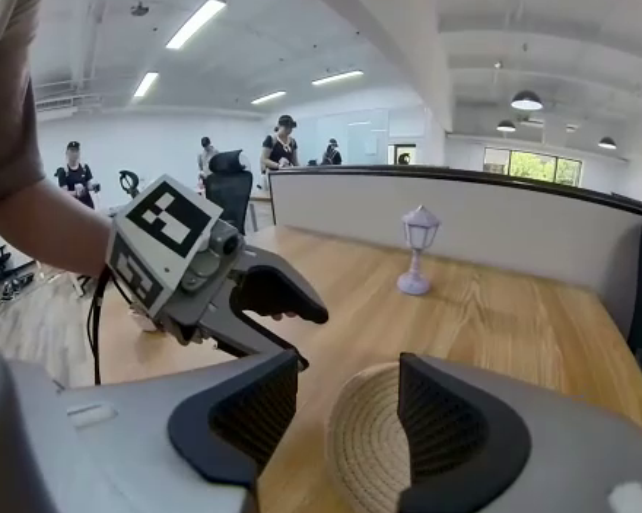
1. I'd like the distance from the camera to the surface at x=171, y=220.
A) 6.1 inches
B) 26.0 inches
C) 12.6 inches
A
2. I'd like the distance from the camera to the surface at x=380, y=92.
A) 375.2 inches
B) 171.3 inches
B
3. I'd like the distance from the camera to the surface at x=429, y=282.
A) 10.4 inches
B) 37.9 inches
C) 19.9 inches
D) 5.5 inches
C
